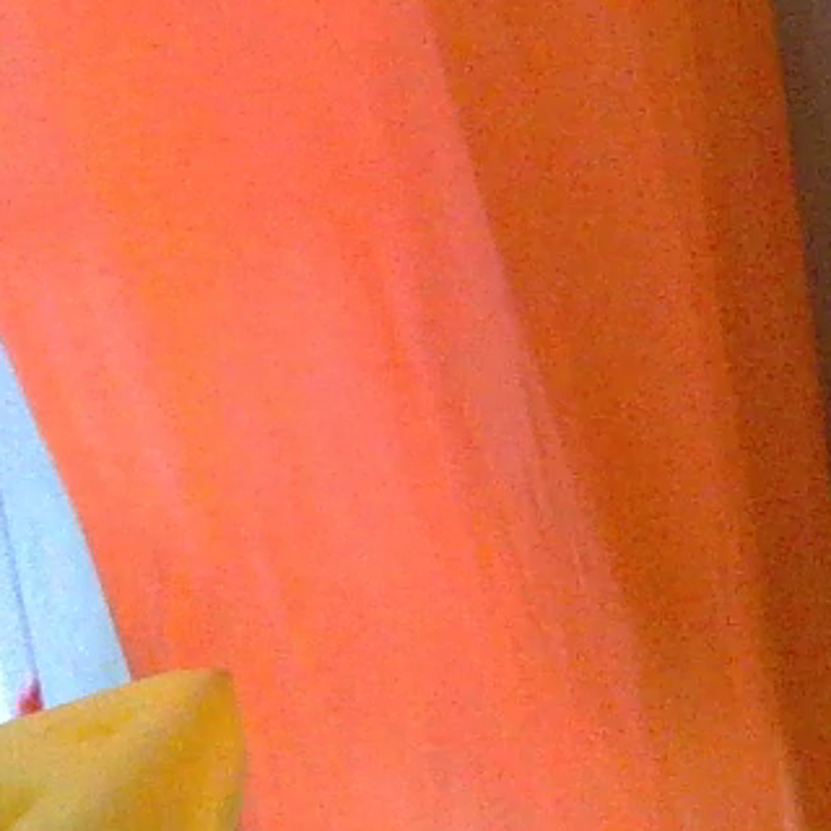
[INFO] lateral gap from the fingertips to the orange paper at (432, 341): left 1.8 centimetres
[INFO] tool-frame up/down offset to the orange paper at (432, 341): up 0.7 centimetres
[INFO] forward gripper travel left to the orange paper at (432, 341): 6.3 centimetres
